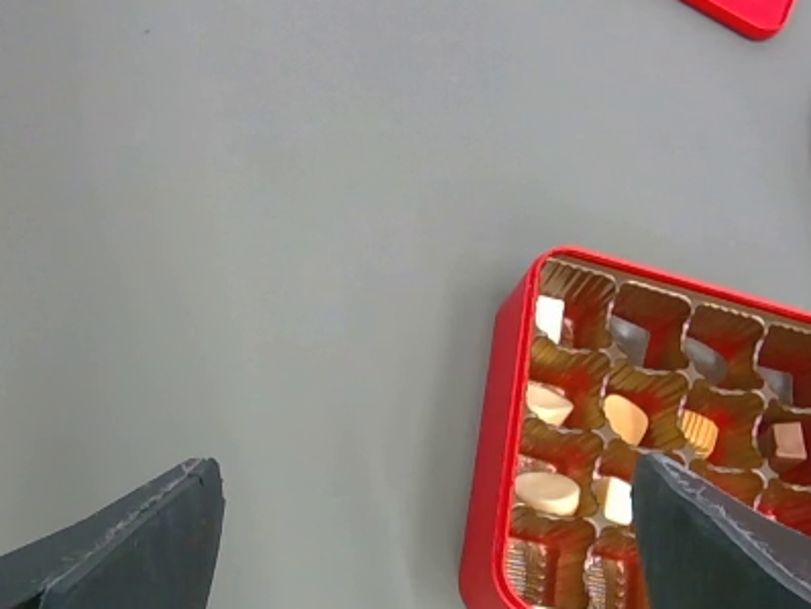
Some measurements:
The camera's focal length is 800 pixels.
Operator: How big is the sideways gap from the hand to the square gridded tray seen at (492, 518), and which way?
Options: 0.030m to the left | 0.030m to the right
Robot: 0.030m to the right
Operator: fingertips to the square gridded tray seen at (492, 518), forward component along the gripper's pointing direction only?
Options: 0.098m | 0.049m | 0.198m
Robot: 0.098m
